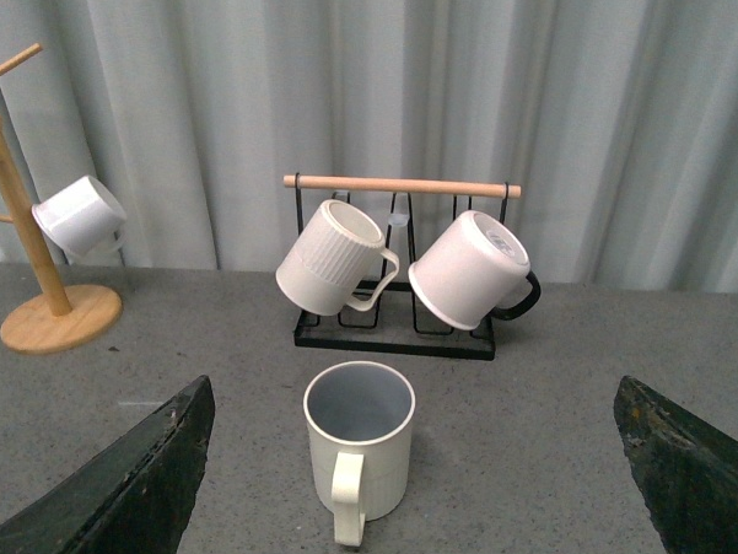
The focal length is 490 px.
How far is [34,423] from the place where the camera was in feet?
1.498

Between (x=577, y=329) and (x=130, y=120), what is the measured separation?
59.3 cm

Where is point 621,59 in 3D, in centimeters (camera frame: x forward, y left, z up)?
(53.8, -27.9, 24.0)

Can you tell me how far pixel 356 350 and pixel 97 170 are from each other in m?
0.434

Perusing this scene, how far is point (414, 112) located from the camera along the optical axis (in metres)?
0.592

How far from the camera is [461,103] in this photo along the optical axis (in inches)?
23.88

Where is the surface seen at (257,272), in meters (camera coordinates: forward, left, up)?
(0.698, 0.160, 0.007)

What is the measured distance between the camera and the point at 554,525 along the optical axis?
372 mm

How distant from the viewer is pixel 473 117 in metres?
0.601

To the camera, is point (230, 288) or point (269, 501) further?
point (230, 288)

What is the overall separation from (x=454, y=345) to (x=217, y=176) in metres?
0.378

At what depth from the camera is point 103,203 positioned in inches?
20.72

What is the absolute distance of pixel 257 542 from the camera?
361mm

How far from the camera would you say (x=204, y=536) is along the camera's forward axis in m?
0.364

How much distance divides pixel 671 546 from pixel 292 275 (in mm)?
440

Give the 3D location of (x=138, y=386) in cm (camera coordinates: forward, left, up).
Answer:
(49.9, 23.8, -11.3)

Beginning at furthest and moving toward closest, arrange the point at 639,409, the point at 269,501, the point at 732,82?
the point at 732,82, the point at 269,501, the point at 639,409

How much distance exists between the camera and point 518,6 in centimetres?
52.1

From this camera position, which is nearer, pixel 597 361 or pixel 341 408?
pixel 341 408

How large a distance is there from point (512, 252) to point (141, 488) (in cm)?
43.7

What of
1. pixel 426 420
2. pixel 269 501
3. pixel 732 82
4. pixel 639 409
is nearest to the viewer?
pixel 639 409

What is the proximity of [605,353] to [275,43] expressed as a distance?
50.6cm

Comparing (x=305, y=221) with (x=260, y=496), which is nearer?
(x=260, y=496)
